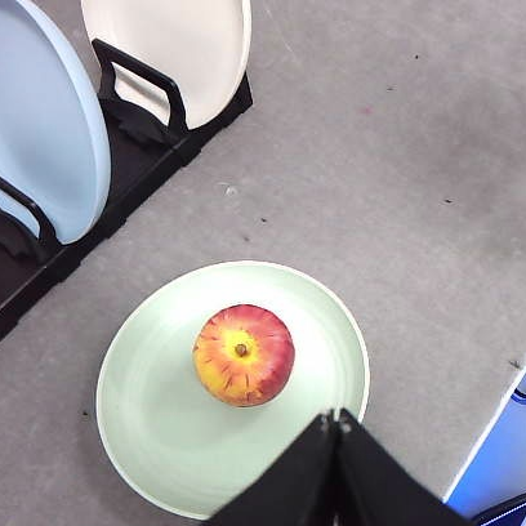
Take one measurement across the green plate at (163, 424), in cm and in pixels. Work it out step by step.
Physical size ≈ 20.2 cm
Opposite edges: (106, 453), (341, 301)
Size in the image = √((341 − 106)² + (453 − 301)²) = 280 px
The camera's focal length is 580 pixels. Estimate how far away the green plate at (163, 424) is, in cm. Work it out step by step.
Distance from the camera = focal length × physical size / size in the image = 580 × 20.2 / 280 = 41.8 cm
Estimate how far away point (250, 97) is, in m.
0.592
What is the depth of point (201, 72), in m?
0.536
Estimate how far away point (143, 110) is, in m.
0.553
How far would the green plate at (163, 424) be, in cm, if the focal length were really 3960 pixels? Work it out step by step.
Distance from the camera = focal length × physical size / size in the image = 3960 × 20.2 / 280 = 285.7 cm
